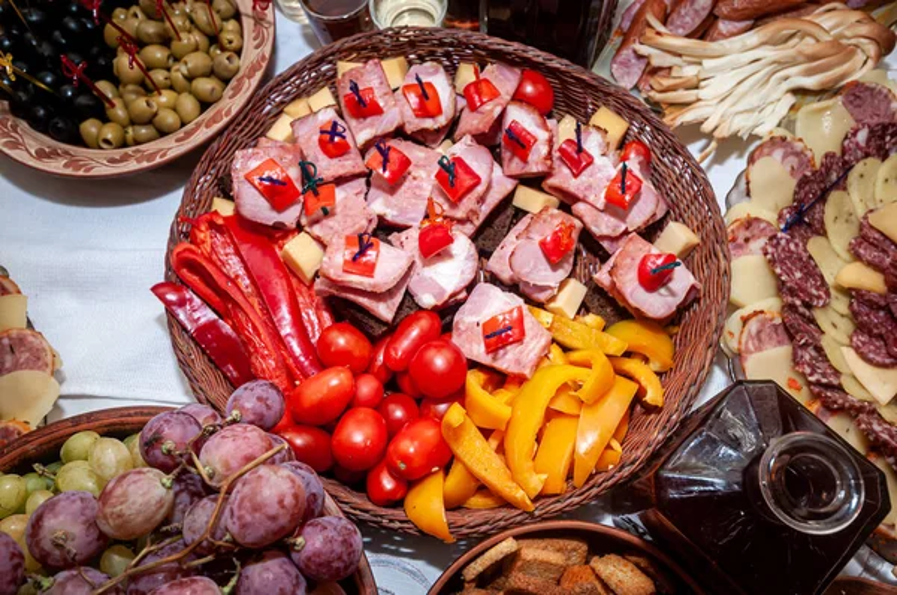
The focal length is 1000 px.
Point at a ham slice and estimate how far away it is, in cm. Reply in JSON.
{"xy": [639, 295], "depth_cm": 72.2}
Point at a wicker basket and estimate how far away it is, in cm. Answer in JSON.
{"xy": [570, 100], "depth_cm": 80.4}
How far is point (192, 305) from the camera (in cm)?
73.3
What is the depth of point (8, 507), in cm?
57.3
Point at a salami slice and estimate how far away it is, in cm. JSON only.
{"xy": [797, 269], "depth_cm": 72.1}
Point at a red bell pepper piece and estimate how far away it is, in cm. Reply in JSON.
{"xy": [207, 331], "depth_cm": 73.0}
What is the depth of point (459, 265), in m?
0.743
